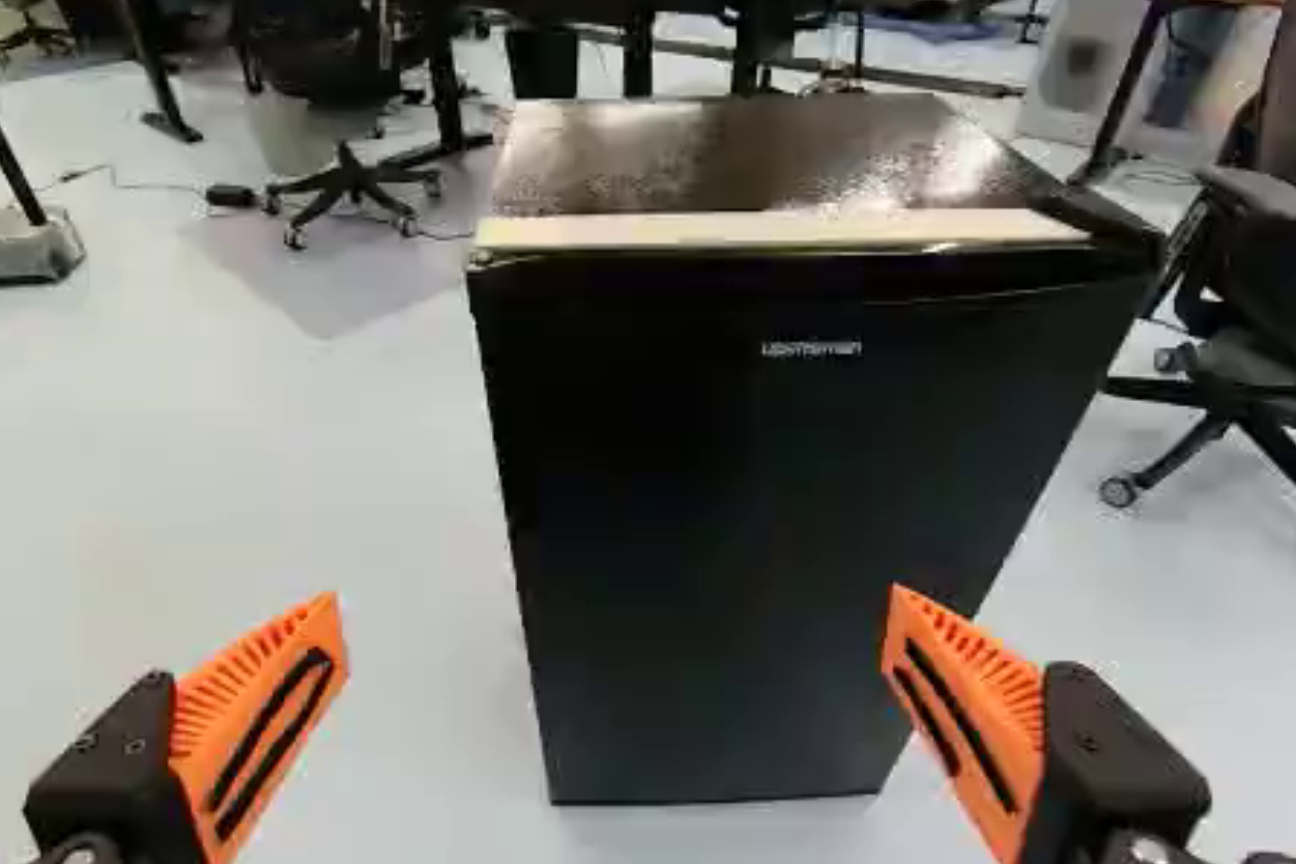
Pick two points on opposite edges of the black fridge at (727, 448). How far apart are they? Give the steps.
Physical size ≈ 45.3 cm
Edges: (498, 455), (1066, 440)
Size in pixels = √((1066 - 498)² + (455 - 440)²) = 568 px
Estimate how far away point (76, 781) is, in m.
0.108
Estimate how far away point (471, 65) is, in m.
4.384
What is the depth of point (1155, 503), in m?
1.387
